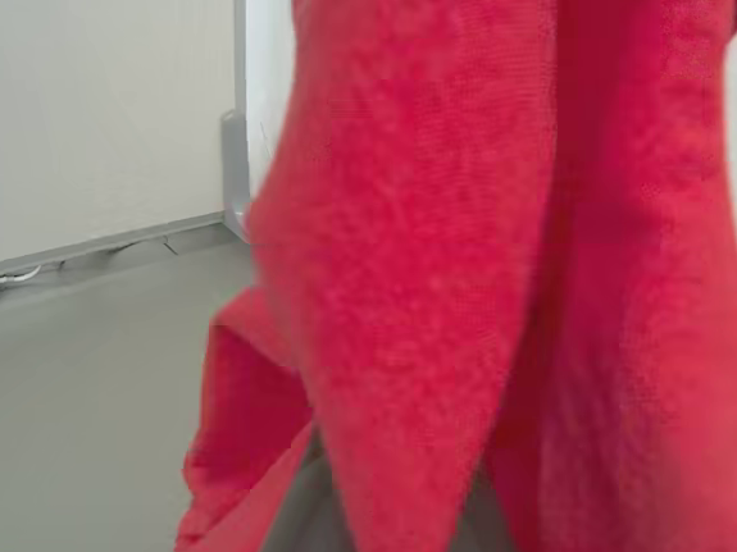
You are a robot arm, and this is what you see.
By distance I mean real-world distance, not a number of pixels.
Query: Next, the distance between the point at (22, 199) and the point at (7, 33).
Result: 7.6 inches.
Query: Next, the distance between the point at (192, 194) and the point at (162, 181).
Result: 2.0 inches.
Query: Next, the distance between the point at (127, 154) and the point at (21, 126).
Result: 5.1 inches.
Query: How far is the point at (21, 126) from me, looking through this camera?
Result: 31.8 inches.
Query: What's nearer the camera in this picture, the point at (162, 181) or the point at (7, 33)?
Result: The point at (7, 33).
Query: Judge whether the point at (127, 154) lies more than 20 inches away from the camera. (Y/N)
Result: Y.
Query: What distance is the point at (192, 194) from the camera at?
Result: 38.5 inches.
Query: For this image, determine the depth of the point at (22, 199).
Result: 33.0 inches.
